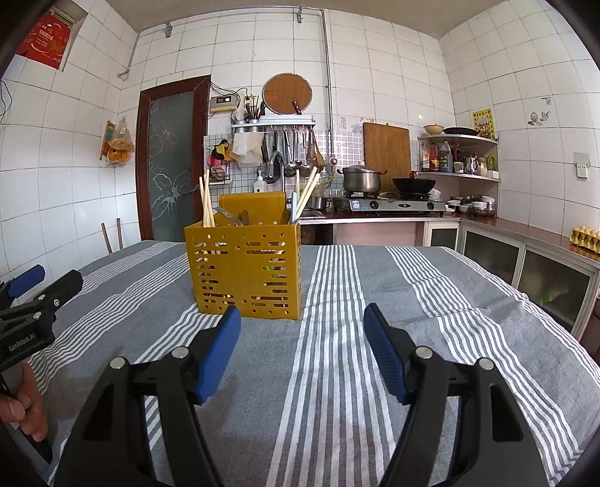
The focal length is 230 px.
How much distance separates the camera from point (x=343, y=51)? Tell me briefly.
=> About 1.42 m.
How far would I have to move to get from point (x=343, y=51) to point (x=397, y=244) in a straight line? Answer in a sentence.
=> It comes to 1.67 m.
Distance, point (x=259, y=242) to point (x=184, y=140)? Tell me briefly.
=> Close to 1.68 m.
What's the depth of point (x=403, y=365) in this frame? Answer in a sentence.
=> The depth is 0.07 m.
